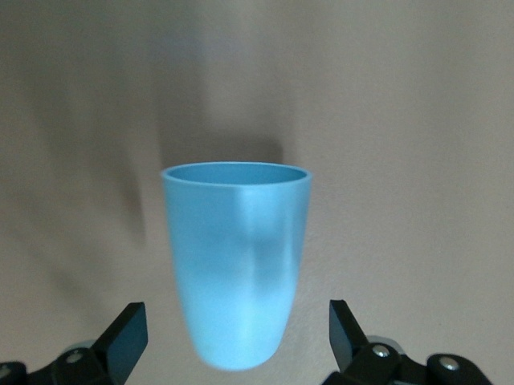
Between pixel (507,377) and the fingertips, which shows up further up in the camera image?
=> The fingertips.
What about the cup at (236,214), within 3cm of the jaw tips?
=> No.
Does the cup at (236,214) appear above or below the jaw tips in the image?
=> Above.
